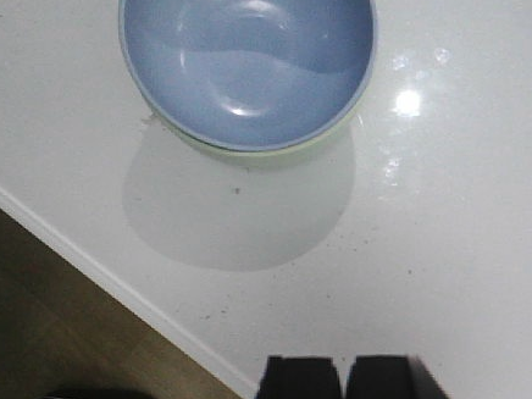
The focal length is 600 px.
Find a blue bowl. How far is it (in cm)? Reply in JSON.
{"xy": [248, 53], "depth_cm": 39.0}
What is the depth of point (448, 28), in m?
0.422
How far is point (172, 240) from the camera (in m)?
0.363
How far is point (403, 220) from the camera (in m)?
0.372
